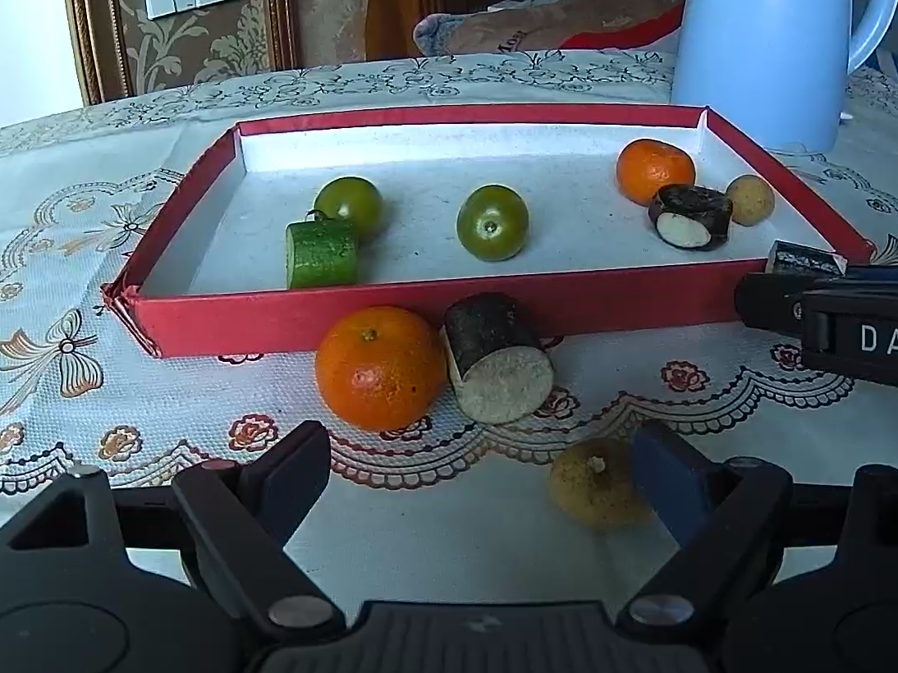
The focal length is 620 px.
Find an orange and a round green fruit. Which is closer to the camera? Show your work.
Orange: pixel (382, 373), depth ≈ 18.8 cm
Round green fruit: pixel (491, 221), depth ≈ 27.0 cm
Compare the depths: 18.8 < 27.0
Answer: orange
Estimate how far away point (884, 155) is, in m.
0.44
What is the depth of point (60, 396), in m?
0.20
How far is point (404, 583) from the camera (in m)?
0.15
